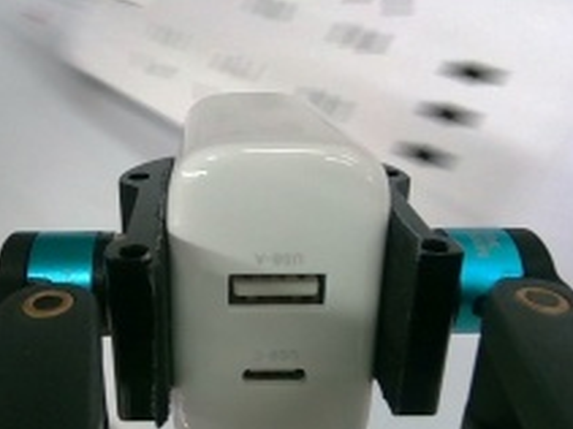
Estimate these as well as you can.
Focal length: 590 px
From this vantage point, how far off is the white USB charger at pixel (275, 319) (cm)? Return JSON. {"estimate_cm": 9.1}
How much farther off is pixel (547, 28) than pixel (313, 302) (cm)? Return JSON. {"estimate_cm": 8.6}
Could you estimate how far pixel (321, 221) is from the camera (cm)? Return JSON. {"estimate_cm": 8.8}
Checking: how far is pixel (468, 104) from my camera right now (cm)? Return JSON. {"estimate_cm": 18.1}
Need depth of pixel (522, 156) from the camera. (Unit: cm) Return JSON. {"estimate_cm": 17.2}
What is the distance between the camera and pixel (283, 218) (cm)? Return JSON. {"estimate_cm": 8.7}
